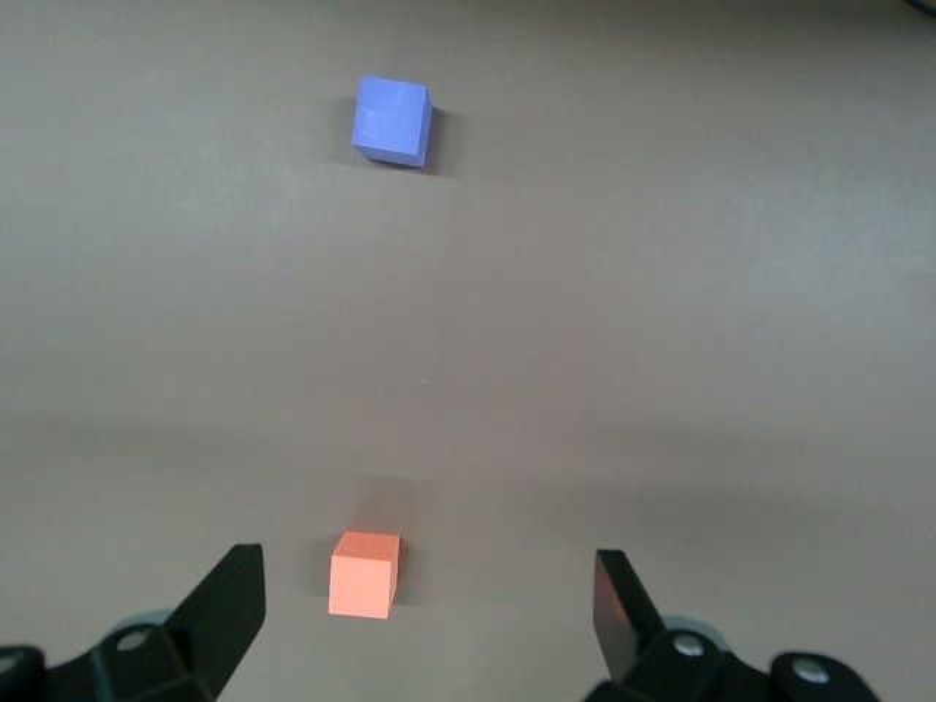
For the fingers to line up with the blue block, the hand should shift 0.054 meters left.
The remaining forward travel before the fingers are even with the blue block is 0.371 meters.
